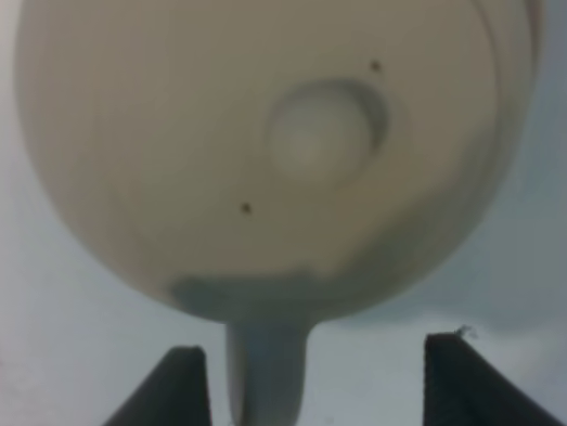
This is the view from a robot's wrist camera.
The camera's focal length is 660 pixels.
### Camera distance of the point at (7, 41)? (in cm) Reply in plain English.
Around 15.0 cm.

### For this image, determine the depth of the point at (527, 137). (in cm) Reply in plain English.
I'd estimate 17.1 cm.

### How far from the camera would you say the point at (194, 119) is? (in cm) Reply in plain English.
Depth: 9.7 cm.

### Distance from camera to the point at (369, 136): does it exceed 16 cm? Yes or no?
No

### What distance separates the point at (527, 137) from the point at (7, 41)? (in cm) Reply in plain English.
About 12.8 cm, straight-line.

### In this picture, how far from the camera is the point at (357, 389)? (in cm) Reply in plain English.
Estimated at 19.8 cm.

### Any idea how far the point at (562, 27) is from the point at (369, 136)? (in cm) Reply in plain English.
Best guess: 8.9 cm.

